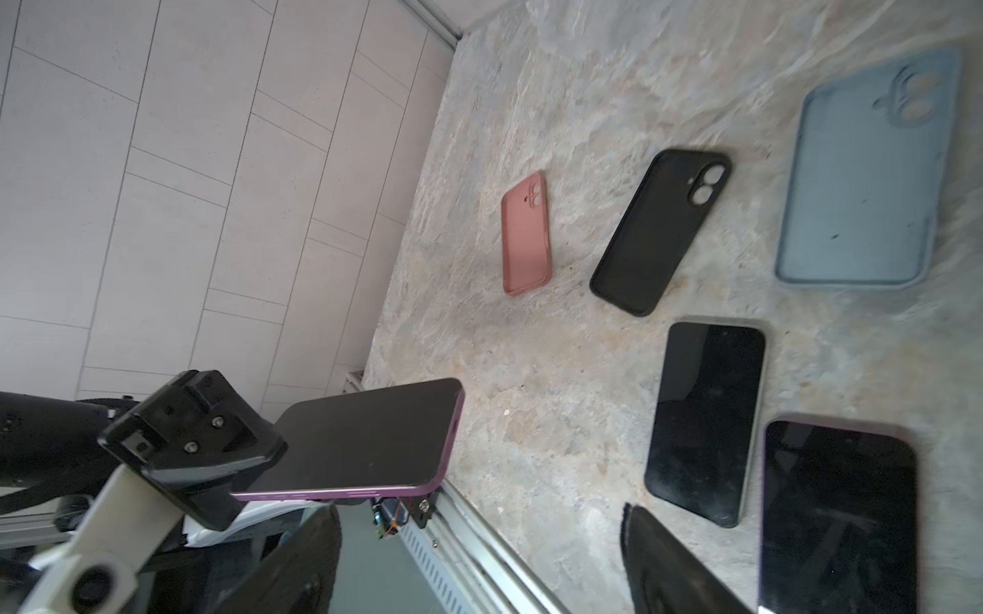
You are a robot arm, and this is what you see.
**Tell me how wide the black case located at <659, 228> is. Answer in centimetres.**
approx. 7.4 centimetres

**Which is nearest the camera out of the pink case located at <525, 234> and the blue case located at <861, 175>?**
the blue case

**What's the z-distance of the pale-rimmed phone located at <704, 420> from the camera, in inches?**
approx. 11.0 inches

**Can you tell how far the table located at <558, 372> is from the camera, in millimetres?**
approx. 397 millimetres

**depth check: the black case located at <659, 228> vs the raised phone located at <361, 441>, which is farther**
the black case

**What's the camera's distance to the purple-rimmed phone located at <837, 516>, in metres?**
approx. 0.219 metres

